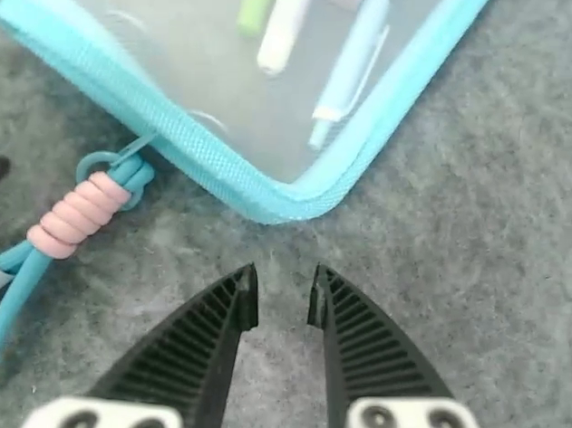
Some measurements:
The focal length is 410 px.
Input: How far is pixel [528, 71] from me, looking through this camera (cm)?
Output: 18.2 cm
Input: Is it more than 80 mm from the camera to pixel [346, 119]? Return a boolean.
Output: true
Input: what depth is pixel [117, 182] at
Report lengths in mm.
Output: 148 mm
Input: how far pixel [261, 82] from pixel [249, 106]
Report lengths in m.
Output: 0.011 m
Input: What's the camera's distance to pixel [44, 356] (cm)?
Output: 15.1 cm
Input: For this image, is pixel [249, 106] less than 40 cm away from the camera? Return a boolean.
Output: true
